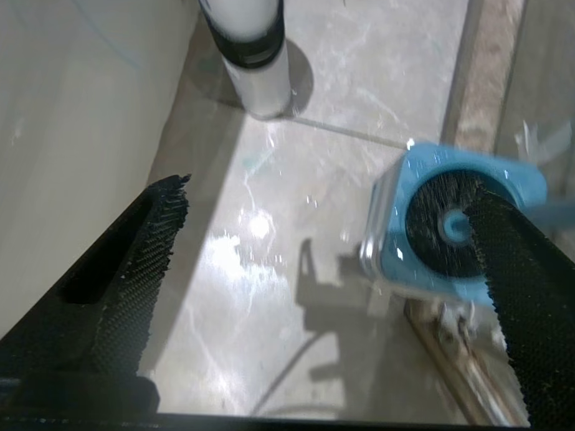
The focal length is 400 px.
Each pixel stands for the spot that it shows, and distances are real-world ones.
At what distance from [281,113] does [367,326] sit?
245 millimetres

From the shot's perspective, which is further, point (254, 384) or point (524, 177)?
point (254, 384)

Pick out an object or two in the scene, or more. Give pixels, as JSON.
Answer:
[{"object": "black band", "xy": [255, 53]}]

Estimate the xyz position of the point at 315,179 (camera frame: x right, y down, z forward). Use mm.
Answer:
(30, -39, 426)

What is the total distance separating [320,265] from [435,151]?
7.75 inches

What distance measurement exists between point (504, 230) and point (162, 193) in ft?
0.287

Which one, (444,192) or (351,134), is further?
(351,134)

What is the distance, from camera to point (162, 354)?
418 millimetres

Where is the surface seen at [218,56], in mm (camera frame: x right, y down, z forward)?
(-77, -179, 449)

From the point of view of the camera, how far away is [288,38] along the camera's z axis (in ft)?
1.448

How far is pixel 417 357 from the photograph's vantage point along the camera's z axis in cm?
40.5

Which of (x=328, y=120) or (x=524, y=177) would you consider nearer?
(x=524, y=177)

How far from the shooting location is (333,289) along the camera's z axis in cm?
41.7

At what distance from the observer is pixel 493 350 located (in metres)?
0.347

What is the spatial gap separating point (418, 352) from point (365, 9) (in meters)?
0.371

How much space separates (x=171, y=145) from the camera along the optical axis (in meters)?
0.441

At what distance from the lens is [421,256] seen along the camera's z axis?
0.826 feet

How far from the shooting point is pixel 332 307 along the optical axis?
416 mm
